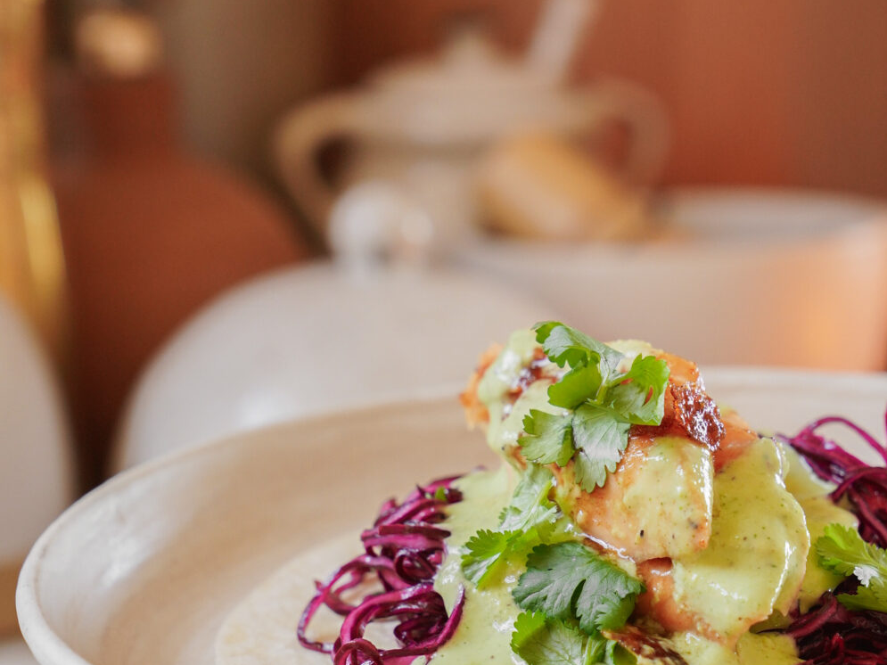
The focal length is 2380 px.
please estimate depth for the ceramic bowl @ (743, 276)
Roughly is fine. 30 inches.
The white ceramic jug — depth? Roughly is fine. 32 inches.
The blurred terracotta vessel @ (148, 241) is how far from the camera? Roughly is fine. 31 inches.
Say the depth of the cilantro sprig @ (591, 404). Roughly is fine. 17 inches.
Do you think the spot at pixel (560, 303) or the spot at pixel (702, 545) is closer to the camera? The spot at pixel (702, 545).
